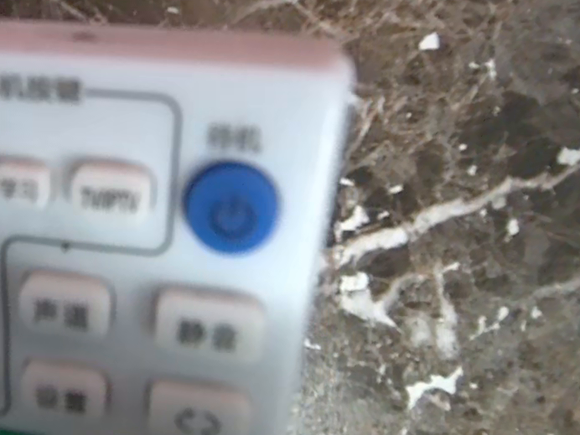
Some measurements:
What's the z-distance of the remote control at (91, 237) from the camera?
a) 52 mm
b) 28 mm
a) 52 mm
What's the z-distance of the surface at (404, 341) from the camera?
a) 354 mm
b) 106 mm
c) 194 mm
c) 194 mm
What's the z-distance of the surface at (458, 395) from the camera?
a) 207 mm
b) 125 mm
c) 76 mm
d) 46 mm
a) 207 mm
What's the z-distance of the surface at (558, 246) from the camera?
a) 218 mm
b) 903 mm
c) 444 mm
a) 218 mm
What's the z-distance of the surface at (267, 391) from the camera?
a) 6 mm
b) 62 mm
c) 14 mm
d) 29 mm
b) 62 mm
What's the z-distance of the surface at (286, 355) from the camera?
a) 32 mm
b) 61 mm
b) 61 mm
